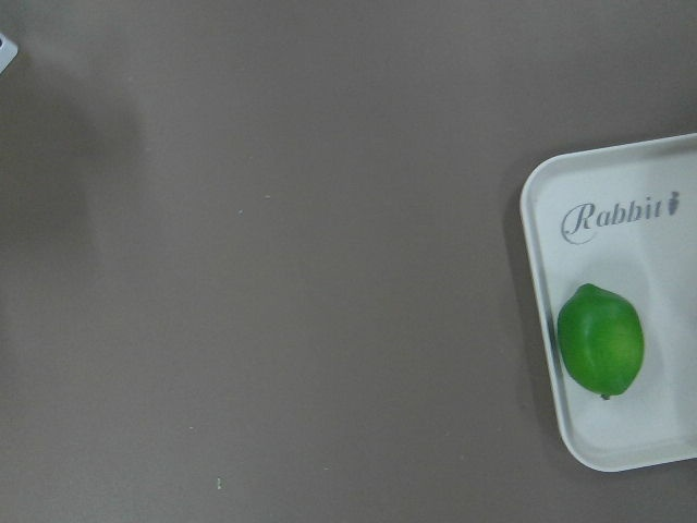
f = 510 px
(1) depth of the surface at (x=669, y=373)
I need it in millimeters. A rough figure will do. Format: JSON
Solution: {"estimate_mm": 359}
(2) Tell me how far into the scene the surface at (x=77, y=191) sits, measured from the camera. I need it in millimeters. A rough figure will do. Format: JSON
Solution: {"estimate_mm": 359}
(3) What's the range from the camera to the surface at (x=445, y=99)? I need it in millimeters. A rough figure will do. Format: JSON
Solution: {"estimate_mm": 361}
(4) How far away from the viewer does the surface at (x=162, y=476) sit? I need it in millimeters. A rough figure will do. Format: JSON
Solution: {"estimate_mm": 358}
